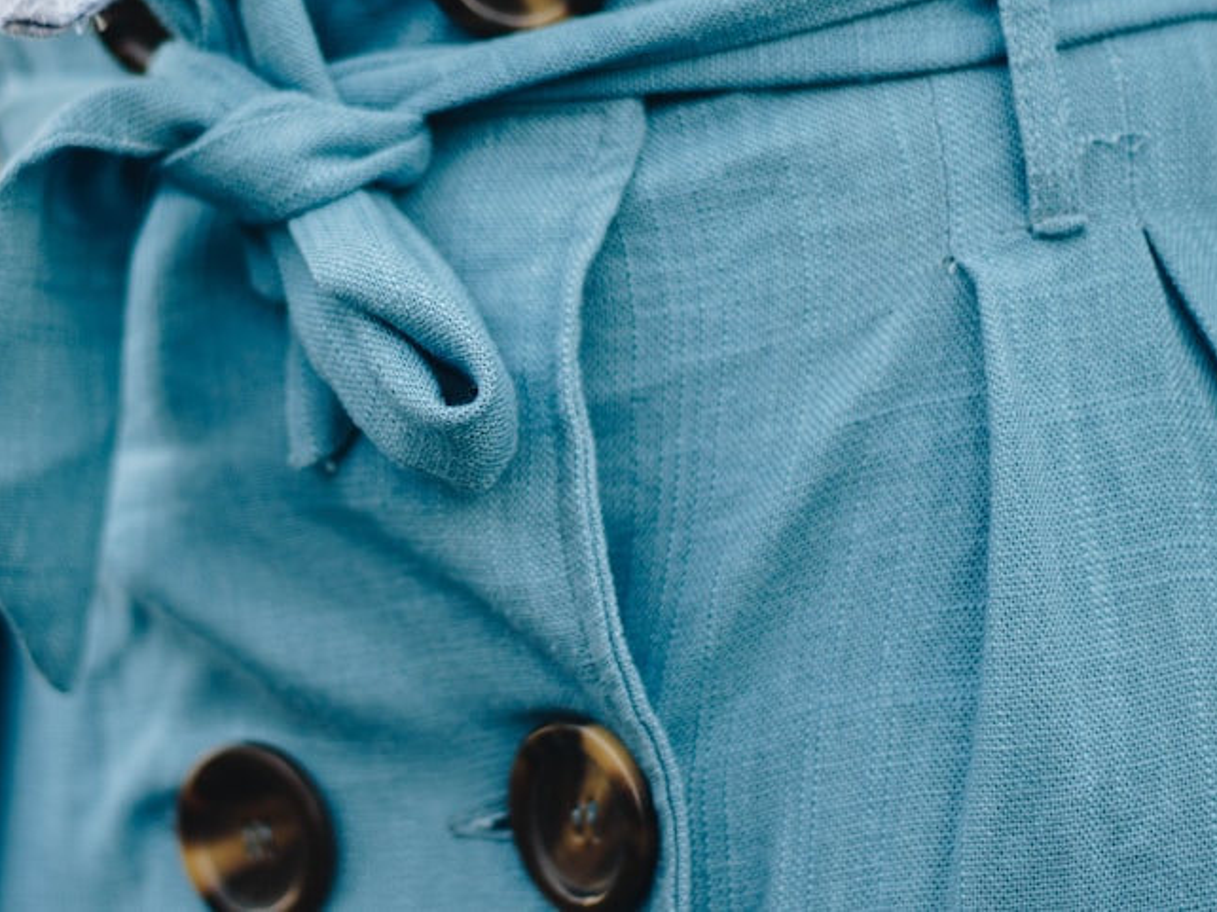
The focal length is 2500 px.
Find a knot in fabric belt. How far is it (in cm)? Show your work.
Location: (277, 143)
Endpoints: (141, 101), (421, 173)
Size in the image = √((421 − 141)² + (173 − 101)²) = 289 px
True size ≈ 3.9 cm
Distance = focal length × true size ÷ size in the image = 2500 × 3.9 ÷ 289 = 33.7 cm
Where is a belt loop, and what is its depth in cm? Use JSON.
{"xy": [1032, 63], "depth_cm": 31.9}
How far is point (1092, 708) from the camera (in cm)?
30.3
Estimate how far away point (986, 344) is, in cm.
31.2
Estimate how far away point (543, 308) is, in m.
0.33
